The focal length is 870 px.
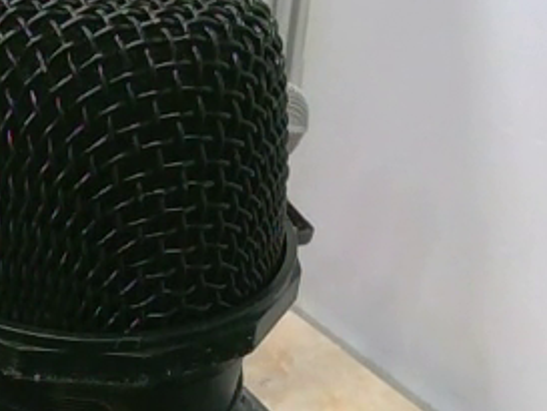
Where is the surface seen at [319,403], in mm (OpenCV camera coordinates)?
(37, 168, 738)

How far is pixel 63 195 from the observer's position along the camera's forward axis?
93mm

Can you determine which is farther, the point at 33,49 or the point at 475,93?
the point at 475,93

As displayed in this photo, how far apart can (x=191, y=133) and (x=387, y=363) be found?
75.2cm

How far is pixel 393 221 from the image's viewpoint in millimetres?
813

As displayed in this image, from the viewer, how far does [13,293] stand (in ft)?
0.314

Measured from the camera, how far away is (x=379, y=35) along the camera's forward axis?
0.801 metres

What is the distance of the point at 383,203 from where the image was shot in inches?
32.27

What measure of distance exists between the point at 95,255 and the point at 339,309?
0.800 metres

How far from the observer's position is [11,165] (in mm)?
92

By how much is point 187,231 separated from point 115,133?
0.046 ft

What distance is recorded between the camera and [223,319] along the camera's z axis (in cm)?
10.1

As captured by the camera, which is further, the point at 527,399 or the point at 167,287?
the point at 527,399

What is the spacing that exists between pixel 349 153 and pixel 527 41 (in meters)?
0.213

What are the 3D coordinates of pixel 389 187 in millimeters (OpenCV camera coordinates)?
(100, -15, 812)

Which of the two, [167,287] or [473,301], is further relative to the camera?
[473,301]

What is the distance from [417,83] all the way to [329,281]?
22.4 cm

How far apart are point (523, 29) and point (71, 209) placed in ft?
2.093

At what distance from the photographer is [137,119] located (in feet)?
0.304

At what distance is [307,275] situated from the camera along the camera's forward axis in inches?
36.18

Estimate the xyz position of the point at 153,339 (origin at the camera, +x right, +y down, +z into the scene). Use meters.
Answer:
(-0.014, 0.015, 0.097)
